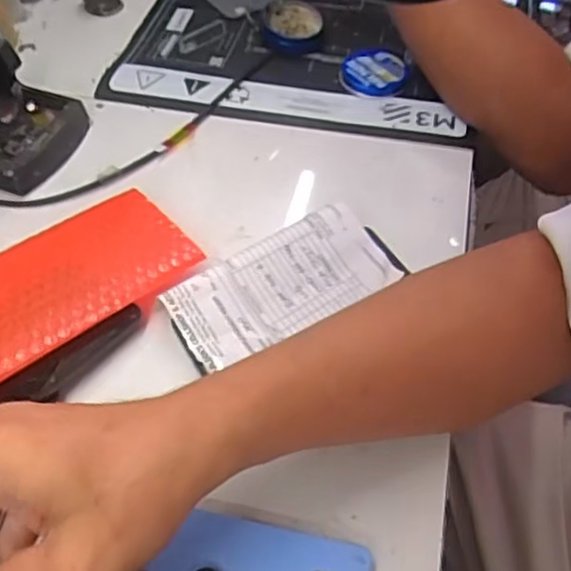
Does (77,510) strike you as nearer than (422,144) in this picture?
Yes

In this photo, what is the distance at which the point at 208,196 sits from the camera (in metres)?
0.527

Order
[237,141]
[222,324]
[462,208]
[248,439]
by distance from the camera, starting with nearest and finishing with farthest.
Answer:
[248,439] → [222,324] → [462,208] → [237,141]

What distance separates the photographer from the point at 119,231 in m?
0.466

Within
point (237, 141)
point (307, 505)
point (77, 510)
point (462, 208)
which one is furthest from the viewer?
point (237, 141)

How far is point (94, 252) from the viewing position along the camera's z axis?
452mm

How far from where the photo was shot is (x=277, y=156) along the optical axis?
0.554m

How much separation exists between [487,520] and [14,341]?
39.3 centimetres

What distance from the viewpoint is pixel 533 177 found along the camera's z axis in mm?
559

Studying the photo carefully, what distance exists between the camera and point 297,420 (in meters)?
0.319

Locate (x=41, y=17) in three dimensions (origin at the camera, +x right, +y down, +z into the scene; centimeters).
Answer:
(-25.6, -28.3, 70.2)

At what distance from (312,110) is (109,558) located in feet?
1.381

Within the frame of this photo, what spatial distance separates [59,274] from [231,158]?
7.16 inches

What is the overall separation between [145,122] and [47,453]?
1.311 ft

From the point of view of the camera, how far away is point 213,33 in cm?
67.1

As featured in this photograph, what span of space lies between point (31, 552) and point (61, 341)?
15.5cm

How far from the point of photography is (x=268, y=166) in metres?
0.552

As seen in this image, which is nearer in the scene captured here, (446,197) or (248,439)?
(248,439)

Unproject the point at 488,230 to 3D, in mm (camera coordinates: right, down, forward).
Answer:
(250, -68, 793)

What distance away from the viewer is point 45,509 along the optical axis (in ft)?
0.875

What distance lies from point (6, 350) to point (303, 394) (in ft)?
0.636

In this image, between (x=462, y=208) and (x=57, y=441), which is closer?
(x=57, y=441)

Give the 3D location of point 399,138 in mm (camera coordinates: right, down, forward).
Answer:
(99, -127, 560)
